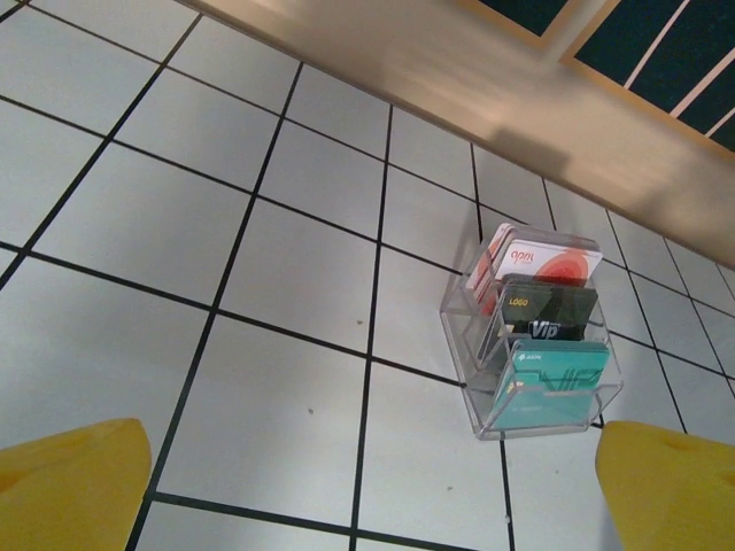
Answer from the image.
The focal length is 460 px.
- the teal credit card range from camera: 11.3in.
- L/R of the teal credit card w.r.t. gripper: Right.
